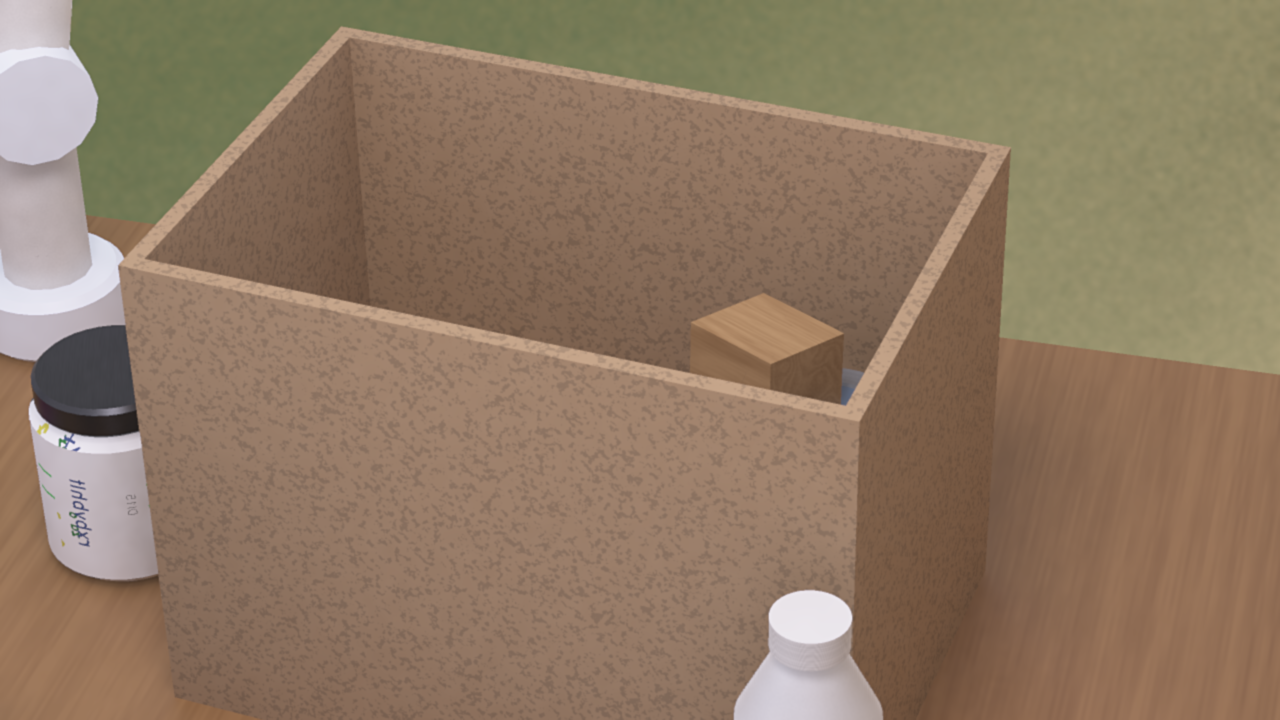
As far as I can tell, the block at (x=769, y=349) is 4.2 ft from the camera.
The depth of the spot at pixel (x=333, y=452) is 4.1 ft.
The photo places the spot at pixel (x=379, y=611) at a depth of 4.2 ft.
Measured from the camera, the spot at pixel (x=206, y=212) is 4.2 ft away.
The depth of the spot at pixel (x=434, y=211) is 4.6 ft.
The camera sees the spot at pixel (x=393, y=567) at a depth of 4.1 ft.
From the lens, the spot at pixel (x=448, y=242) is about 4.6 ft away.
